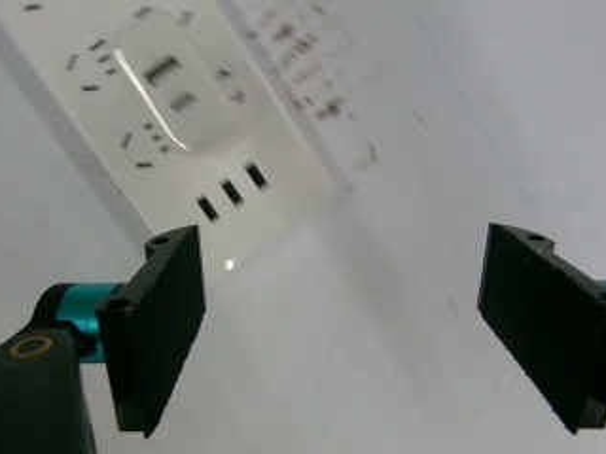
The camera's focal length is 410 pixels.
Prompt: I'd like the distance from the camera to the charger @ column 173, row 89. Give it in inches. A rough figure will do. Spell it out.
Response: Seven inches

Prompt: I'd like the distance from the camera to the USB ports @ column 231, row 192. Give it in inches. A rough figure will do. Spell it out.
Response: Eight inches

Prompt: I'd like the distance from the camera to pixel column 351, row 36. Give it in inches. A rough figure will do. Spell it out.
Response: Eight inches

